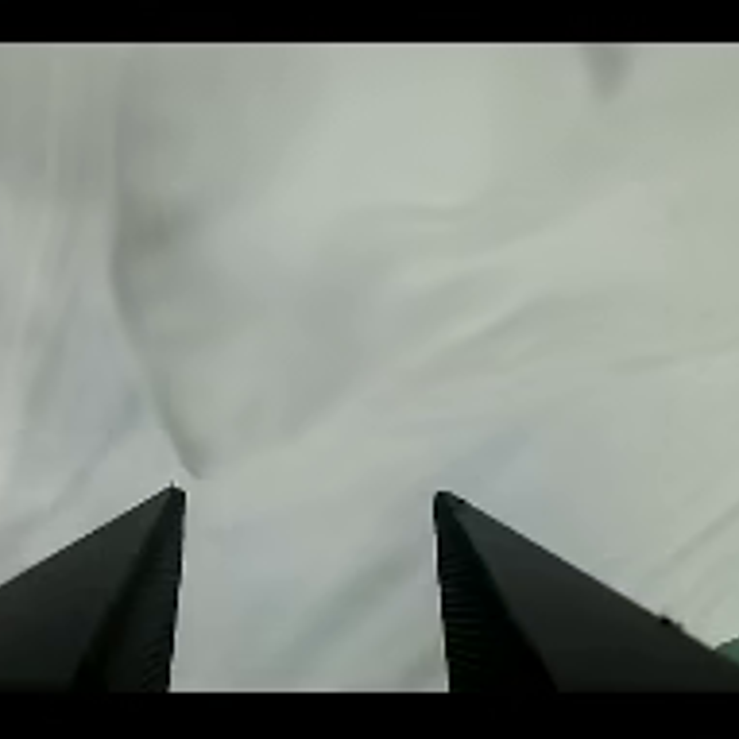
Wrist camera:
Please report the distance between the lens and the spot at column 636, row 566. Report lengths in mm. Around 394 millimetres
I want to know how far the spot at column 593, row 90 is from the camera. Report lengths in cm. Around 21.8 centimetres
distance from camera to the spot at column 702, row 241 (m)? Around 0.275 metres
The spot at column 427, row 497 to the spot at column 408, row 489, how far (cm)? Around 1.0 centimetres
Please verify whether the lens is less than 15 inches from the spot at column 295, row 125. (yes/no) Yes
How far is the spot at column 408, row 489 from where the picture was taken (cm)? Around 27.9 centimetres
